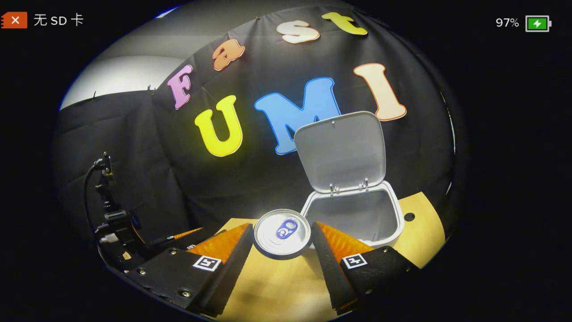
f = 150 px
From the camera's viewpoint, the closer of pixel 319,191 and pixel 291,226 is pixel 291,226.
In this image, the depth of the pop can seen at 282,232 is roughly 0.131 metres.
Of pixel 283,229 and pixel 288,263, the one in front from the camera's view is pixel 283,229.
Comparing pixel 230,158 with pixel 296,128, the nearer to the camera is pixel 296,128.
